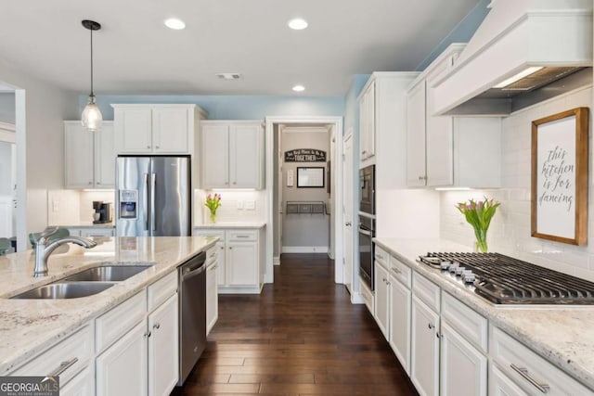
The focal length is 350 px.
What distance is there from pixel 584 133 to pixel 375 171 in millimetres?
1799

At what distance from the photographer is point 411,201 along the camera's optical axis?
3.26 metres

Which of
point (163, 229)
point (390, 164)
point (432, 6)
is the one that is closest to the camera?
point (432, 6)

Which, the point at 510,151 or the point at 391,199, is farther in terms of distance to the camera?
the point at 391,199

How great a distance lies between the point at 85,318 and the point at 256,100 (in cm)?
421

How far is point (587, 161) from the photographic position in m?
1.55

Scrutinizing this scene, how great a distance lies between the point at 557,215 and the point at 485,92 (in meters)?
0.74

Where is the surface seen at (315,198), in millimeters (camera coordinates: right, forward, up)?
(393, 7500, -20)

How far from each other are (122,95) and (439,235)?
452 cm

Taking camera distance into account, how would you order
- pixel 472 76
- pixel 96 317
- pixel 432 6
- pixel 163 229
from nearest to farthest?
pixel 96 317 → pixel 472 76 → pixel 432 6 → pixel 163 229

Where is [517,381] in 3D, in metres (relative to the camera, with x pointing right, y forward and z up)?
(0.71, 1.10, -0.59)

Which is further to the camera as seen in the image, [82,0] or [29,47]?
[29,47]

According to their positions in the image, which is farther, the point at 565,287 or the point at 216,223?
the point at 216,223

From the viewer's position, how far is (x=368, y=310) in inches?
147

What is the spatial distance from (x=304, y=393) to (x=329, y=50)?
2.93m

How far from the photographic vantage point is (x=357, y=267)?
4.01 metres

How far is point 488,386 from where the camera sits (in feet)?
4.22

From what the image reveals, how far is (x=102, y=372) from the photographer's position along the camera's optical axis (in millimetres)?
1311

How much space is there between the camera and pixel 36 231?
4125mm

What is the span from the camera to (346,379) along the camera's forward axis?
94.4 inches

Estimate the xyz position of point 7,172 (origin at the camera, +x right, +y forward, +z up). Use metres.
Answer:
(-4.43, 5.29, 0.38)

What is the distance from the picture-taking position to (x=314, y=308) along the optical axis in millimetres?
3850

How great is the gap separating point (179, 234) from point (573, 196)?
379 cm
